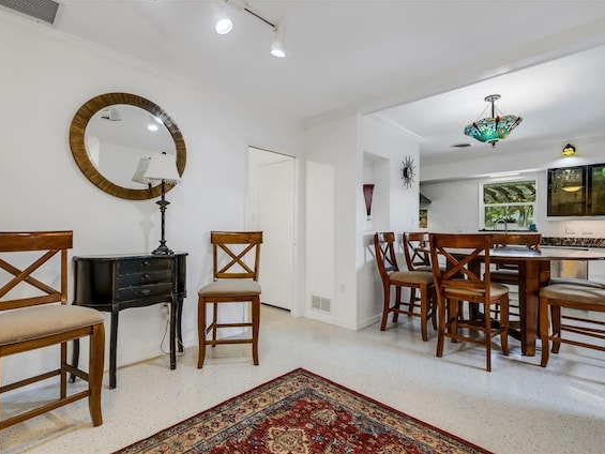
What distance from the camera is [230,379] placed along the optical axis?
2342 millimetres

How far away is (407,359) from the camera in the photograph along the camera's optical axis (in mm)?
2715

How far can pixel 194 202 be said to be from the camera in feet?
9.87

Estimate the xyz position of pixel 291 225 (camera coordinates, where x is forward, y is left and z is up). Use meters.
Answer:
(4.12, 0.14, 0.02)

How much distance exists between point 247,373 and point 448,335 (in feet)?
5.55

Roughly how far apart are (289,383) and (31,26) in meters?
3.04

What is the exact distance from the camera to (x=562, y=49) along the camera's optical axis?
2.28m

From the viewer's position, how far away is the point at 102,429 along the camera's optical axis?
176cm

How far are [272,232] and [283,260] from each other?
44 cm

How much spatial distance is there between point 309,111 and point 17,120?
2.68m

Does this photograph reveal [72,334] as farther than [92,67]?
No

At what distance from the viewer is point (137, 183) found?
104 inches

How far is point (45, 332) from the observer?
1622mm

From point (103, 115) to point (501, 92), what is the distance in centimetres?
367

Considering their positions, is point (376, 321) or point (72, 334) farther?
point (376, 321)

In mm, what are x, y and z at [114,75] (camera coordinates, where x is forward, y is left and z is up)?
(2548, 1508, 1212)

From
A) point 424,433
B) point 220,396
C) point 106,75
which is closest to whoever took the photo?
point 424,433

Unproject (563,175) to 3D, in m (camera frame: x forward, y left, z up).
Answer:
(4.84, -4.01, 0.79)

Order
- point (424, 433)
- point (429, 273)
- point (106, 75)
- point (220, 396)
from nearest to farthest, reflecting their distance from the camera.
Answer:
point (424, 433)
point (220, 396)
point (106, 75)
point (429, 273)

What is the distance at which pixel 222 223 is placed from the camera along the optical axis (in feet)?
10.6

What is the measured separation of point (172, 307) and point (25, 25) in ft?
7.20

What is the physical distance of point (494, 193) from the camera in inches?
232

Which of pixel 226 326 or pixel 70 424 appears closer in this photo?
pixel 70 424
